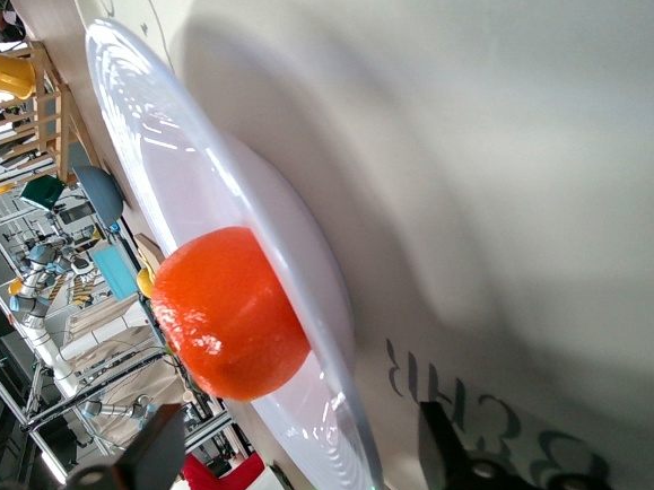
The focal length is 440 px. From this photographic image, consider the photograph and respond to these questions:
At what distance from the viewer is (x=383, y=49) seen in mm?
95

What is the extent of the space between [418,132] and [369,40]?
23mm

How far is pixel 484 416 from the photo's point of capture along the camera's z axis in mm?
128

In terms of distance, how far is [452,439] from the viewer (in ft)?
0.399

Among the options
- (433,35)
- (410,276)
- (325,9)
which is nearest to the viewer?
(433,35)

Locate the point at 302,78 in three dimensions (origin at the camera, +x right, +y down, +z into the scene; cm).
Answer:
(-0.7, -4.8, 12.8)

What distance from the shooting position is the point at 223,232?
191mm

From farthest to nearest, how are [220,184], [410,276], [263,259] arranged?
[220,184] → [263,259] → [410,276]

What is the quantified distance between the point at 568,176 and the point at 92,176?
96.0 cm

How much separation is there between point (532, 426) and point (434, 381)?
0.123ft

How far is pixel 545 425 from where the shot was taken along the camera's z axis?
0.347 ft

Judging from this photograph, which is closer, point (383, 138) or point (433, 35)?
point (433, 35)

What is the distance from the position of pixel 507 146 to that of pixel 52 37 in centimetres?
76.9

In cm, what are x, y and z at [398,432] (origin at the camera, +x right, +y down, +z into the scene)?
(3.1, 8.3, 19.1)

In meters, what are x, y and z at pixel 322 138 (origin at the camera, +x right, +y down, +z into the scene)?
(-0.001, -0.032, 0.133)

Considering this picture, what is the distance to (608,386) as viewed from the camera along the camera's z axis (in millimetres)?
84

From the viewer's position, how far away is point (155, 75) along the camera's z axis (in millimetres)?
125

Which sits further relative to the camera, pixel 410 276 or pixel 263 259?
pixel 263 259

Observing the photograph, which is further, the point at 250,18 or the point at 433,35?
the point at 250,18

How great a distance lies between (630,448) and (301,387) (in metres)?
0.164

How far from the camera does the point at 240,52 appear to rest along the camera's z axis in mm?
153

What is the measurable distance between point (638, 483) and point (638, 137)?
7.4cm

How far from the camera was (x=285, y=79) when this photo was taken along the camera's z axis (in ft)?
0.445
